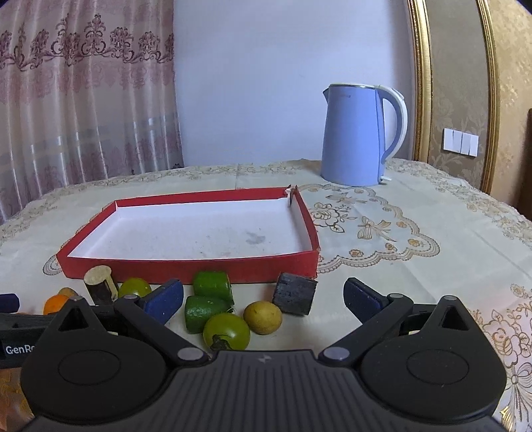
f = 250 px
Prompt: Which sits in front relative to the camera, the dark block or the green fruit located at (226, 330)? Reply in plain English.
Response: I'd say the green fruit.

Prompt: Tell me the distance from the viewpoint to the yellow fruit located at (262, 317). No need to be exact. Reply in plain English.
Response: Roughly 7 inches.

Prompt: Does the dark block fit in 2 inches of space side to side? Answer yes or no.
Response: Yes

